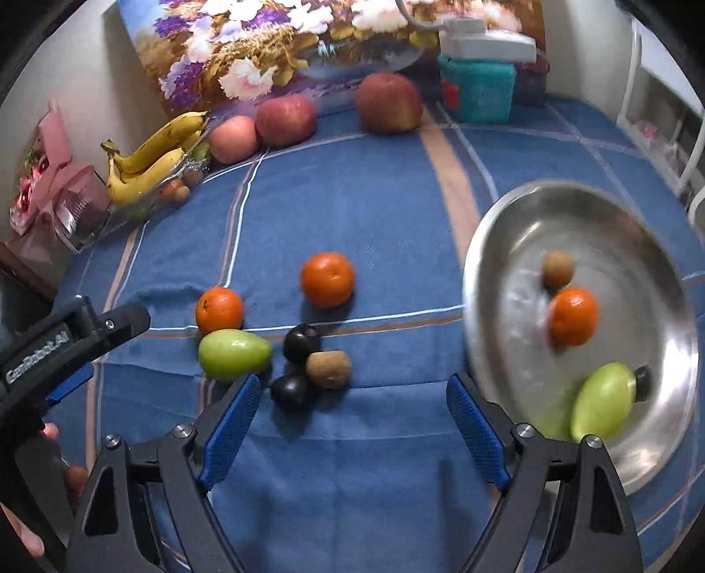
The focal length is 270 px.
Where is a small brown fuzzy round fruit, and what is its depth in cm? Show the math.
Pixel: (329, 370)
Opposite edges: (305, 371), (351, 368)
Apparent span = sqrt((351 - 305)^2 + (371 - 368)^2) = 46 px
Physical span: about 2.7 cm
Distance from the camera = focal length * physical span / apparent span = 270 * 2.7 / 46 = 15.8 cm
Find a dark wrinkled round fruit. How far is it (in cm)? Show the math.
Pixel: (302, 341)
Opposite edges: (289, 330), (310, 354)
Apparent span = sqrt((310 - 289)^2 + (354 - 330)^2) = 32 px
Physical span: about 2.0 cm
Distance from the camera = focal length * physical span / apparent span = 270 * 2.0 / 32 = 16.9 cm
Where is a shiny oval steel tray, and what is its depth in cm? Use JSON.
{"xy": [515, 293], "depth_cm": 16.3}
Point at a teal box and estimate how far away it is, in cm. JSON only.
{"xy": [478, 90], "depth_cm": 20.9}
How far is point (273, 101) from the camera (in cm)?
26.2
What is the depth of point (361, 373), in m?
0.166
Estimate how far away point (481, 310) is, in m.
0.139
